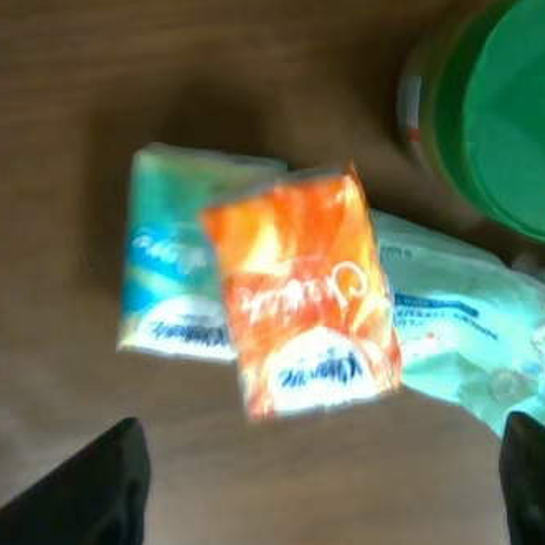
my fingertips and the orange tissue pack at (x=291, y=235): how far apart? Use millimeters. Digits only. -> 84
